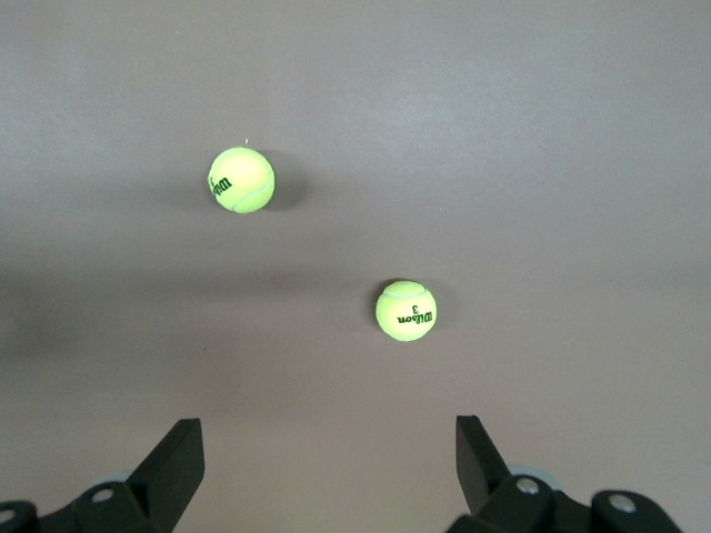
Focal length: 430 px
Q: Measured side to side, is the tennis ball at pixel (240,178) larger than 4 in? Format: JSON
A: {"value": false}
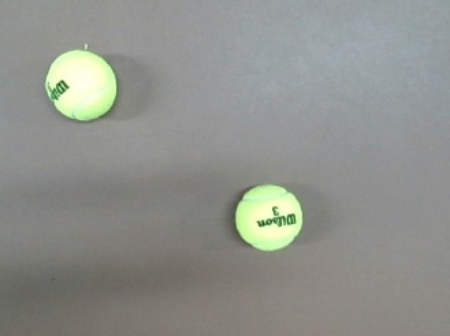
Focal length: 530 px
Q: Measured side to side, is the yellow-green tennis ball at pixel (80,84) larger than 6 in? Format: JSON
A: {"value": false}
